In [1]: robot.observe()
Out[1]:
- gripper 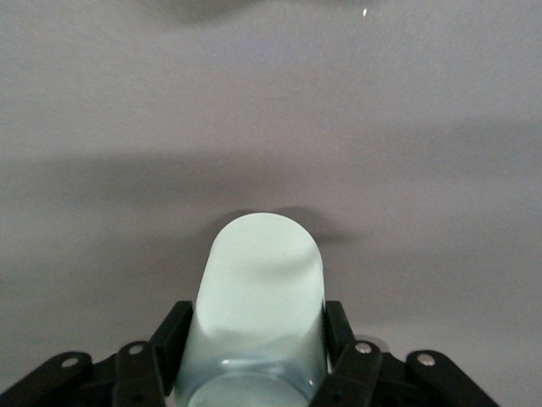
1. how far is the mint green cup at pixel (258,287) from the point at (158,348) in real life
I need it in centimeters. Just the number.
4.4
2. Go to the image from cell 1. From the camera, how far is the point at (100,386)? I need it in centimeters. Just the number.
10.2
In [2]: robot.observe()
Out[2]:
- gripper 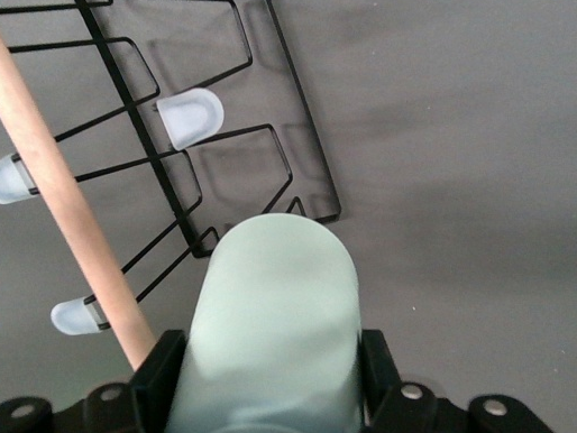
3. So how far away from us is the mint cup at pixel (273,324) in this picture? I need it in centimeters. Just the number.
13.4
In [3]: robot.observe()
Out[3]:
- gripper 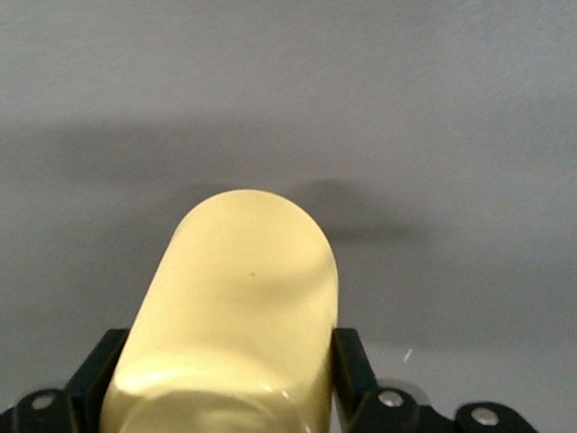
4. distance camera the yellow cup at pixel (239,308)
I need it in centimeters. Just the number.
12.8
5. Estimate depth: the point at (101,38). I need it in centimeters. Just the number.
20.9
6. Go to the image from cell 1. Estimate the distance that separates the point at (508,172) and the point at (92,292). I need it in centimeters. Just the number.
28.7
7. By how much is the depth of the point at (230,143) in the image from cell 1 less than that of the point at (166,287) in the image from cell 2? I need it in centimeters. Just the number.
20.8
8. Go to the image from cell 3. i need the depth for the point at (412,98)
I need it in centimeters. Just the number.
21.4
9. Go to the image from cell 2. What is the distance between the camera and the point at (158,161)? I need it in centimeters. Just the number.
35.0
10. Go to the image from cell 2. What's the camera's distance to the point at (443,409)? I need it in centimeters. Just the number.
11.3
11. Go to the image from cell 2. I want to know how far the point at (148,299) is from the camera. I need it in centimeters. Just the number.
41.0
